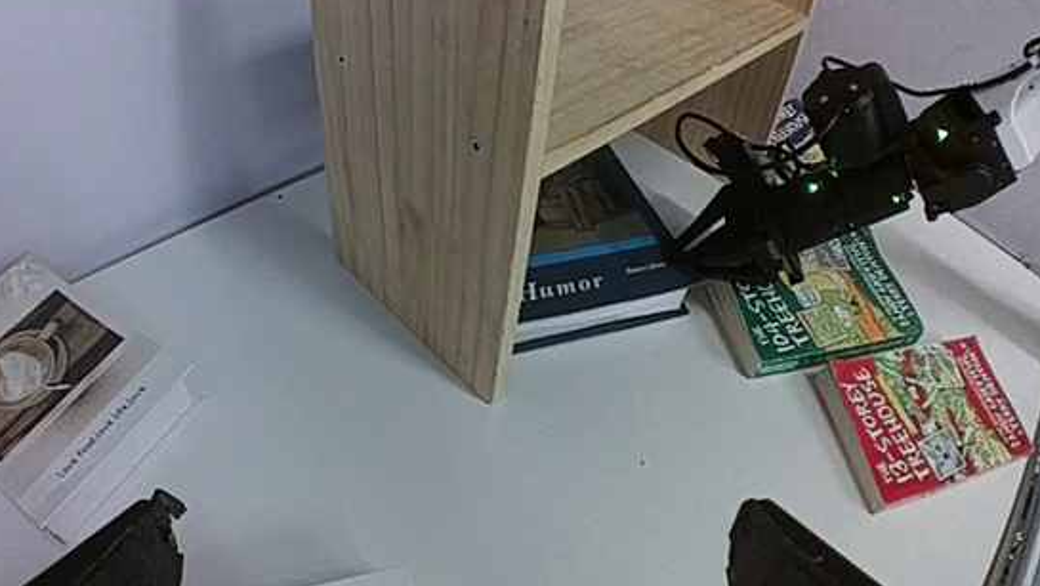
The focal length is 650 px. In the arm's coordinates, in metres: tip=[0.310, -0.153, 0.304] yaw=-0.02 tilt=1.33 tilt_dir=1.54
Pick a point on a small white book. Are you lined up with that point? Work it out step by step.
Small white book: pixel (50, 384)
Spot straight below the gripper: below the image
Gap right in the image ~ -0.284 m
Gap up in the image ~ 0.188 m
Image right, in the arm's axes = (cos(yaw), sin(yaw)) = (cos(-0.02), sin(-0.02)) = (1.000, -0.020)
Image up, in the arm's axes = (-sin(yaw), cos(yaw)) = (0.020, 1.000)
Move = gap right * image right + gap up * image up = -0.284 * (1.000, -0.020) + 0.188 * (0.020, 1.000) = (-0.280, 0.194) m
New position = tip + move = (0.310, -0.153) + (-0.280, 0.194) = (0.030, 0.041) m
Length of the move = sqrt((-0.280)**2 + 0.194**2) = 0.341 m
Lined up (within 0.02 m)? 0.341 >= 0.02, so no
